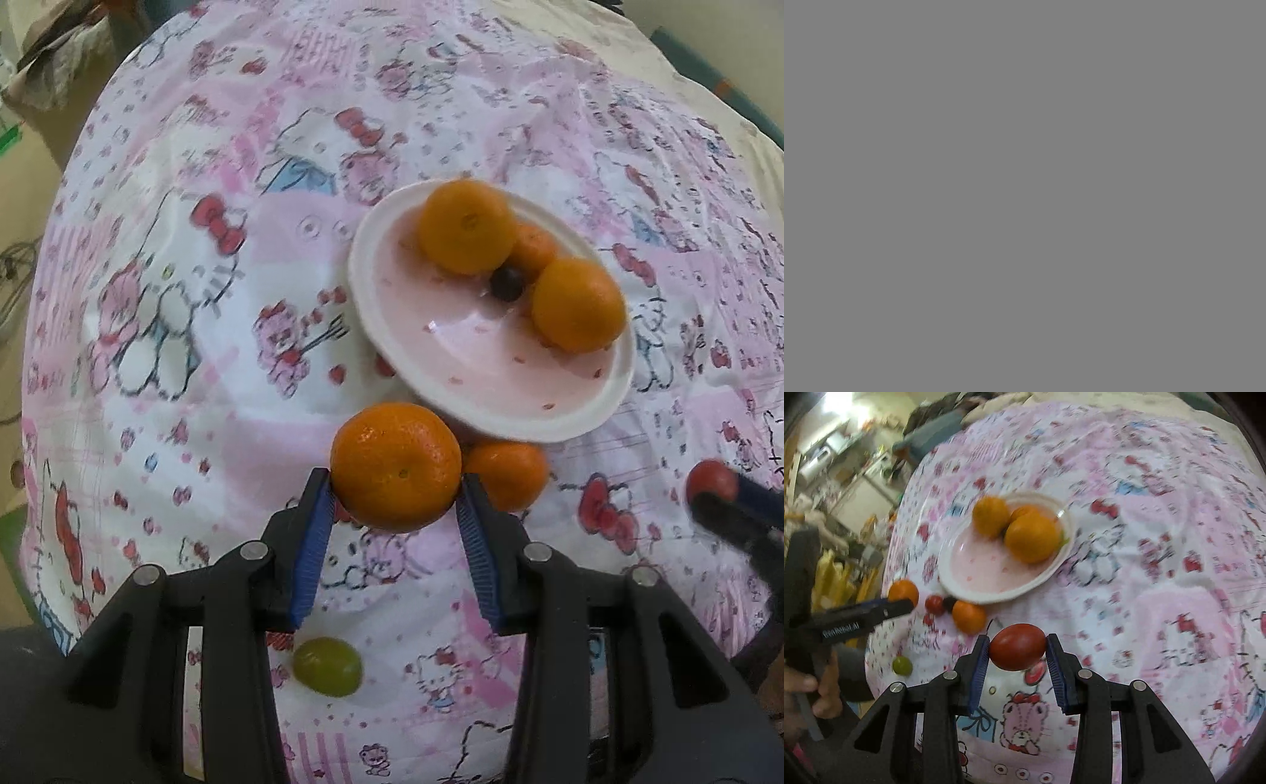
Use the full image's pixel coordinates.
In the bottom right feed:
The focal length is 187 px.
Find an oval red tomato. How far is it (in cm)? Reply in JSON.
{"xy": [1018, 647], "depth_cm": 10.7}
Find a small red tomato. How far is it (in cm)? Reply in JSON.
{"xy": [934, 605], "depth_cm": 23.3}
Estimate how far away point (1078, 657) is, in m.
0.16
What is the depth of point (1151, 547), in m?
0.17
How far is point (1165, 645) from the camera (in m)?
0.13
